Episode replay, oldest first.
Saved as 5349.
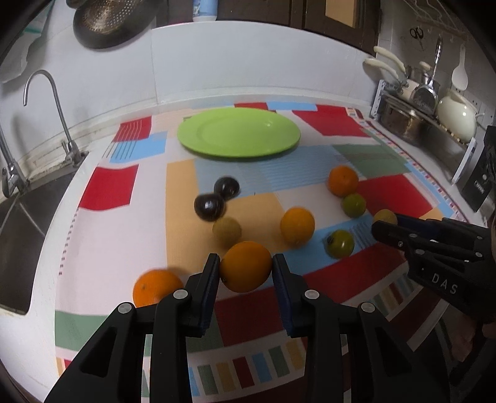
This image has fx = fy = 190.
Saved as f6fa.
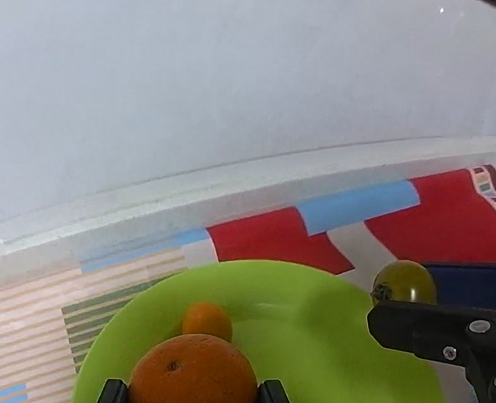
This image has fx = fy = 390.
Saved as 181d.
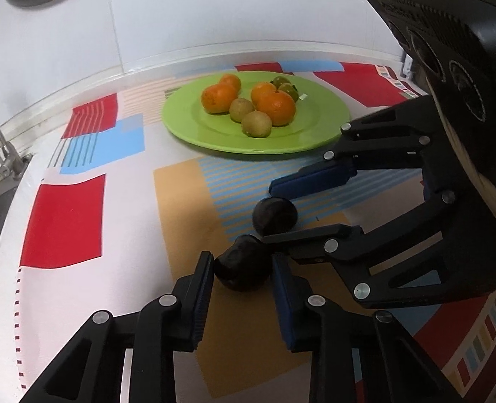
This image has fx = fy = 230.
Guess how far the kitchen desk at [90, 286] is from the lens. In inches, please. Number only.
4.7
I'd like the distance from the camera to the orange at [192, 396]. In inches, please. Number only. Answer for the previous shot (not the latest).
3.8
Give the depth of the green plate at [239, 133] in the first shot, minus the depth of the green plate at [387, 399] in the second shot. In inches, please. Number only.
4.9
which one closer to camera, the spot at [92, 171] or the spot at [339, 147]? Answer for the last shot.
spot at [339, 147]
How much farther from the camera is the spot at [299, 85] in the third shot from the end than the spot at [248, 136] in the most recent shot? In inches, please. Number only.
8.9
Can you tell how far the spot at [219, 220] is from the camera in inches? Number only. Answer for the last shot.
6.2
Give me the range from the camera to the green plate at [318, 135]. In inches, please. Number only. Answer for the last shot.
8.0
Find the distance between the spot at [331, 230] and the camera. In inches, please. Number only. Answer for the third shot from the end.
7.4
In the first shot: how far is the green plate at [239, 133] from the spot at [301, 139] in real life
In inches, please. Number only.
4.7
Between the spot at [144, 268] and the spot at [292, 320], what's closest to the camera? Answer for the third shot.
spot at [292, 320]
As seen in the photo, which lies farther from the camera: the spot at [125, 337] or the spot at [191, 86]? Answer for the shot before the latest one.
spot at [191, 86]
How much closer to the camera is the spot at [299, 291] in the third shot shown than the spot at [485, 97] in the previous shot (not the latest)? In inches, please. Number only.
14.1
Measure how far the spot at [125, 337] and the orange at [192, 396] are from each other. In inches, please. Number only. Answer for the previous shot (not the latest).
5.5
